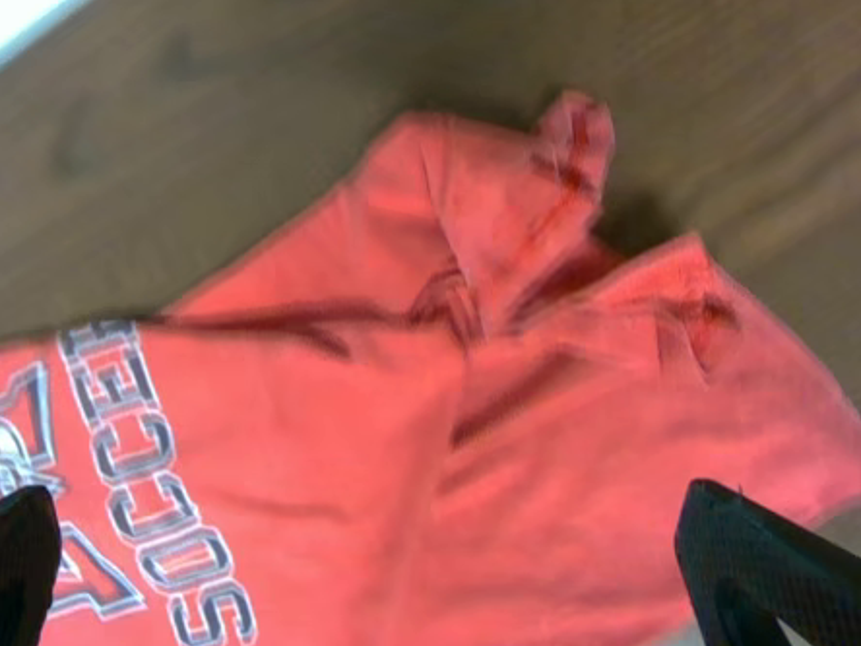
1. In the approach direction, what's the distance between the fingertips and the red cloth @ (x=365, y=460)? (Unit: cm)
19.8 cm
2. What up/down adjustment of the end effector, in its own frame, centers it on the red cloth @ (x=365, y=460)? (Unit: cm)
down: 14.3 cm
